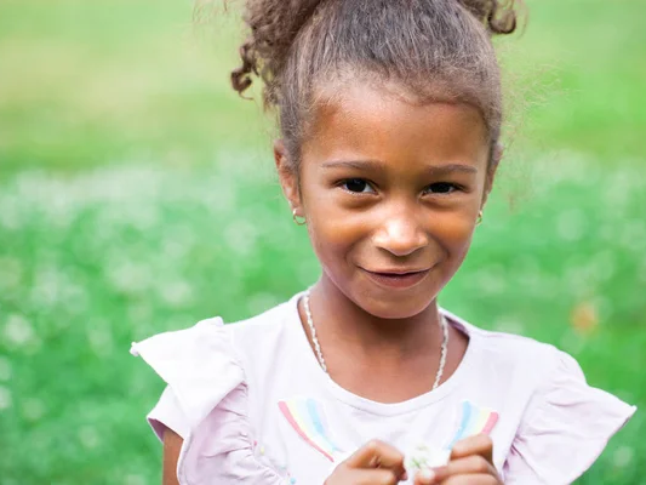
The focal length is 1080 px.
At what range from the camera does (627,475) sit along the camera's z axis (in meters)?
3.85

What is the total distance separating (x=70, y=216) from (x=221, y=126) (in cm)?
262

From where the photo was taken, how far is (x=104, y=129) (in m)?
8.50

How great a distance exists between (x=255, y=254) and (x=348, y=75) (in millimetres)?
3344

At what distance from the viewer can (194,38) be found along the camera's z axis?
3266mm

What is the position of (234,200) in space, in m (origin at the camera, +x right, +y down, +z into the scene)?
(-0.55, -0.26, 6.68)

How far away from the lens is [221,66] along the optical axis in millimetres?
10003

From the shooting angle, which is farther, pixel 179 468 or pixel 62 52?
pixel 62 52

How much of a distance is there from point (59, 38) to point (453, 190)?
331 inches

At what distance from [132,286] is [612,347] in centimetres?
234

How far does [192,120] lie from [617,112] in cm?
343

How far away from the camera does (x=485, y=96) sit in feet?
8.59

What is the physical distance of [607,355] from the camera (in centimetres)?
481

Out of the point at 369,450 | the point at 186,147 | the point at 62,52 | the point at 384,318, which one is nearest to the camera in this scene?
the point at 369,450

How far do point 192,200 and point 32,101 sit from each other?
2.83 metres

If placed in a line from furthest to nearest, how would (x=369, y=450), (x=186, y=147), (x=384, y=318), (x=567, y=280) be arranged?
(x=186, y=147) > (x=567, y=280) > (x=384, y=318) > (x=369, y=450)

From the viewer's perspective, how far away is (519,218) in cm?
645

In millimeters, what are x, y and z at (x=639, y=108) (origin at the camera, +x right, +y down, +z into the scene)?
(2548, -1079, 8701)

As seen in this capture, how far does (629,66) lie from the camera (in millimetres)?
9720

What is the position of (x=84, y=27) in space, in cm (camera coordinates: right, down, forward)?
(-231, -208, 1037)

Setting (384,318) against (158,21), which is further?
(158,21)

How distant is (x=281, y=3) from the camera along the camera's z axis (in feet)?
9.33
